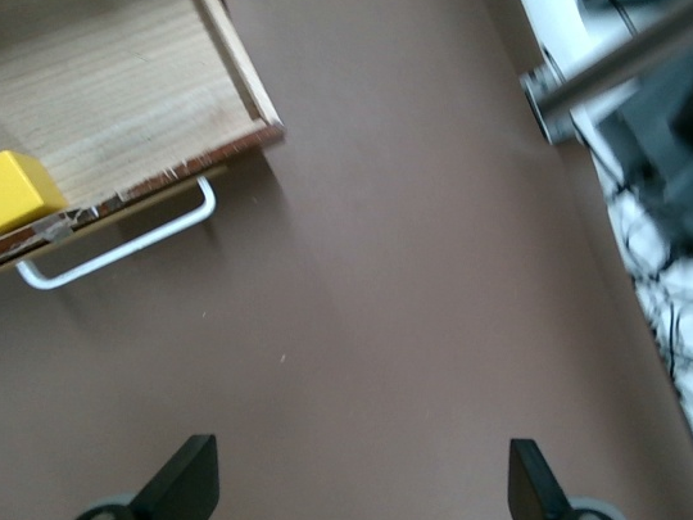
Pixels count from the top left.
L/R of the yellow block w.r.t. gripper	left
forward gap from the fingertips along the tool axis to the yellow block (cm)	22.6
